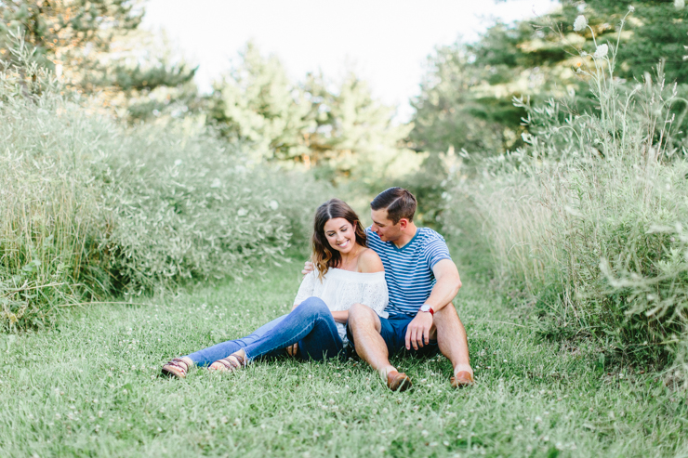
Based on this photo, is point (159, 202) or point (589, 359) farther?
point (159, 202)

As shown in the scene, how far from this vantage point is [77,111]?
15.0ft

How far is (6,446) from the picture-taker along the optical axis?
72.4 inches

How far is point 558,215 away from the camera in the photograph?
9.52ft

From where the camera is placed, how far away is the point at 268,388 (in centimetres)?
234

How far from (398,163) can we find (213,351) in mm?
16244

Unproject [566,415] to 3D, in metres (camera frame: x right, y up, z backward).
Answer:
(0.93, -0.78, -1.94)

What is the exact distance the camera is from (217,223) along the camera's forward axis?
5.20 m

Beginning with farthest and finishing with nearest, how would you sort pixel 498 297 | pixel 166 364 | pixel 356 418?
1. pixel 498 297
2. pixel 166 364
3. pixel 356 418

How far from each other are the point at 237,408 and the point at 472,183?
18.4 feet

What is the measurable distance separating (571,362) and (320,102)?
20636 millimetres

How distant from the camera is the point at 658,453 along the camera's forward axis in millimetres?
1720

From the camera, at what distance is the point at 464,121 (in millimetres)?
16953

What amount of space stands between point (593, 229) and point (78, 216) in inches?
148

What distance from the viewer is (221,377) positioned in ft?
8.03

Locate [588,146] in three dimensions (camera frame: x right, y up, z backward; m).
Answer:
(1.39, 0.47, -2.63)

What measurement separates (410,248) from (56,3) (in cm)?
731

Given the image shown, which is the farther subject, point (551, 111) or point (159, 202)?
point (159, 202)

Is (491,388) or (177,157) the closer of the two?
(491,388)

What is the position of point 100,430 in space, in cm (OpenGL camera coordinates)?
(-100, -83, -191)

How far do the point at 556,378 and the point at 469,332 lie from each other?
929 mm

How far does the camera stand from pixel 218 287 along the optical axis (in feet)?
16.3

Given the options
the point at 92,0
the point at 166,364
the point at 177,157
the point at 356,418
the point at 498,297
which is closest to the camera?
the point at 356,418
